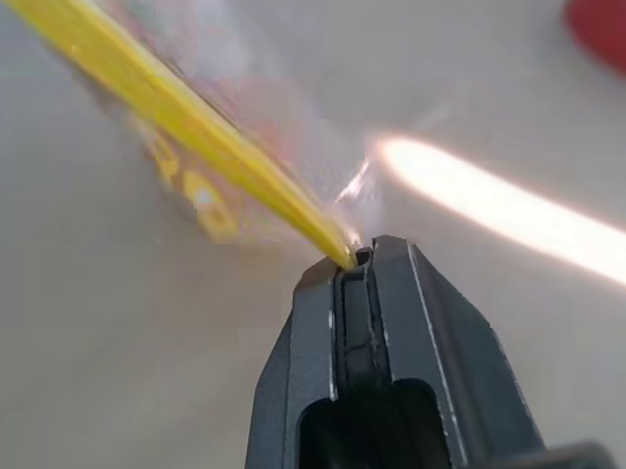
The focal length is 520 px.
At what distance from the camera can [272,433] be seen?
6.3 cm

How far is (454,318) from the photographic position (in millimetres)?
66

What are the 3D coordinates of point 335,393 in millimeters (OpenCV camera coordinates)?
(3, 20, 64)

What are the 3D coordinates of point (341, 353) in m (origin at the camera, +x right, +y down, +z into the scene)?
(0.004, 0.016, 0.069)

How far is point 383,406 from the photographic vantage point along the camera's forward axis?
0.06 meters

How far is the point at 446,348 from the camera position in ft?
0.21

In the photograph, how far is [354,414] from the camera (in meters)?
0.07

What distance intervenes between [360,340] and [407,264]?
13 mm

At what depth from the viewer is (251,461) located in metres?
0.06

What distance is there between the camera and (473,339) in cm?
6.3

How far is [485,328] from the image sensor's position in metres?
0.06

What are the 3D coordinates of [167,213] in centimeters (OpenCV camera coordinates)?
(-5.1, -0.8, 18.4)

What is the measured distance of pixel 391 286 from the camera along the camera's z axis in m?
0.07
